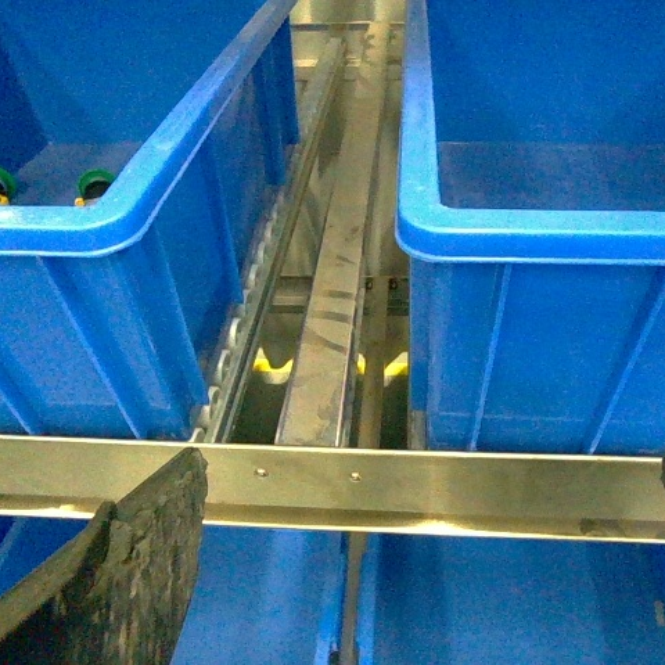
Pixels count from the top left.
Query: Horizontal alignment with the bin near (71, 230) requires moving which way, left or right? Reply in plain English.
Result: To line up with the bin near (71, 230), the gripper must shift left.
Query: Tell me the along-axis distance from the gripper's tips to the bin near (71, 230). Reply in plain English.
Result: To be level with the bin near (71, 230), the gripper must still advance 0.134 m.
